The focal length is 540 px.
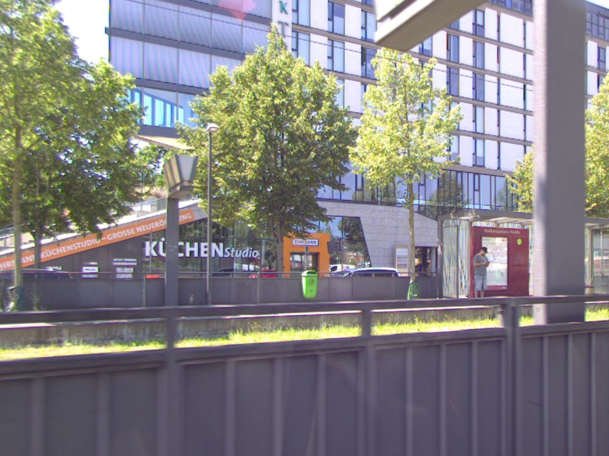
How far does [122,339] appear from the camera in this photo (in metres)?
10.4

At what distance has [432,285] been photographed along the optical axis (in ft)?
56.2

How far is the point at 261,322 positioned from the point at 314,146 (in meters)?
15.1

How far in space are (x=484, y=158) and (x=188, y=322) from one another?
4343 centimetres

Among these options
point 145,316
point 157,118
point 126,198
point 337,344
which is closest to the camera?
point 337,344

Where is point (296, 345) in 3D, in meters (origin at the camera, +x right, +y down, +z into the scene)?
(-0.11, 1.90, 9.06)

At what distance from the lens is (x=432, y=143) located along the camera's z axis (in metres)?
15.3

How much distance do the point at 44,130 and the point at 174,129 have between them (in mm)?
26354

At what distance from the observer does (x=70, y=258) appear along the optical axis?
36412 mm

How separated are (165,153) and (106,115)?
56.4 m

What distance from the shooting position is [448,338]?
31.4 feet

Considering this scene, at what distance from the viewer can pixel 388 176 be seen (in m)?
16.6

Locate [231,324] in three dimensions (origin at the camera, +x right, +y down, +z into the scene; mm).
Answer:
(-1472, 1909, 11352)

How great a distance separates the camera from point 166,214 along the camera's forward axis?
126ft

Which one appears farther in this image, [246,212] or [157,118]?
[246,212]

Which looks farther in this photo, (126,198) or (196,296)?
(126,198)

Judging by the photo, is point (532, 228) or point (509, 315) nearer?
point (509, 315)

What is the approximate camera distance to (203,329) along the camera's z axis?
36.6 feet

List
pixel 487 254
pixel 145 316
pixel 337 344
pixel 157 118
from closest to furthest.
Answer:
pixel 337 344, pixel 145 316, pixel 157 118, pixel 487 254

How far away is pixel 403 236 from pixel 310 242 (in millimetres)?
12918

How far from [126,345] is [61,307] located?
4.52 metres

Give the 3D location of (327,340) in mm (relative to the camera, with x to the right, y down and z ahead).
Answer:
(434, 1971, 9816)

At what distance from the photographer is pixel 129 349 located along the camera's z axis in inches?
359
